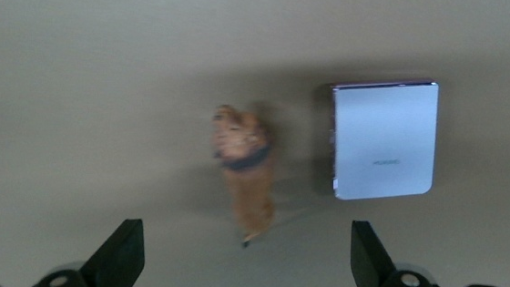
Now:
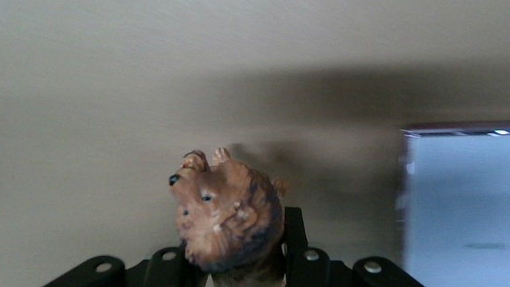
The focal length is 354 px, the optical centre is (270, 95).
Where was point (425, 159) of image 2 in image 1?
[344, 104]
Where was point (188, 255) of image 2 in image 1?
on the gripper
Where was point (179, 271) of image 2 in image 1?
on the gripper
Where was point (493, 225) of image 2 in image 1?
[389, 147]
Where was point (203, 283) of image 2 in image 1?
on the gripper
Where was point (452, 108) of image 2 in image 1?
[362, 70]
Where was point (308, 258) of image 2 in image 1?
on the gripper
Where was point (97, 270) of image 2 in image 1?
on the gripper
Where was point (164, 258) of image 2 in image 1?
on the gripper
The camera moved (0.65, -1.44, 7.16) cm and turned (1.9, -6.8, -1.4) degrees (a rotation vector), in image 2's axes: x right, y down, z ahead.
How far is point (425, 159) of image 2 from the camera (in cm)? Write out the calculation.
In image 1: (344, 104)
Lens distortion: small
Corrected for the turn = (344, 104) rotated by (-1.9, 6.8, 1.4) degrees = (389, 119)
Disparity in y = 119 − 159 = -40 px
Pixels from centre = 119 − 95 = 24 px
Depth = (focal length × move down − pixels from centre × move ahead) ÷ disparity = (354 × (-1.44) − 24 × 7.16) ÷ (-40) = (-509.76 − 171.84) ÷ (-40) = -681.6 ÷ (-40) = 17.0 cm
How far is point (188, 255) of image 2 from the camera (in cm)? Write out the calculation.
In image 1: it moves with the camera, so can't triangulate
Estimated depth ≈ 11.0 cm
